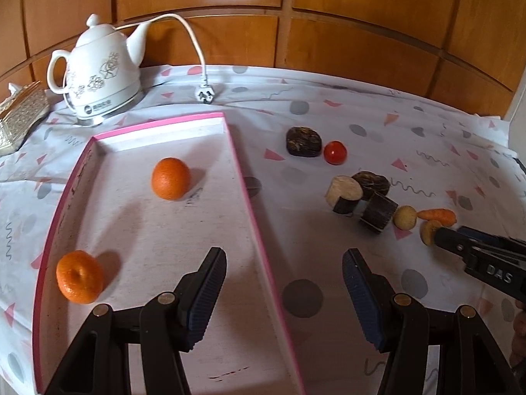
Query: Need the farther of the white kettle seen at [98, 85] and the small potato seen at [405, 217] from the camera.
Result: Farther: the white kettle
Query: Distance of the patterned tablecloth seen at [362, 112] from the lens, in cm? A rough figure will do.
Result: That's 36 centimeters.
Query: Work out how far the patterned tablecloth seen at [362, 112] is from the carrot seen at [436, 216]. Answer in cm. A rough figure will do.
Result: Approximately 21 centimeters.
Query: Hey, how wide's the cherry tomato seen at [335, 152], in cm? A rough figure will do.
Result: 3 centimeters, roughly.
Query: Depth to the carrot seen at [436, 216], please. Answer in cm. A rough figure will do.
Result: Depth: 22 centimeters.
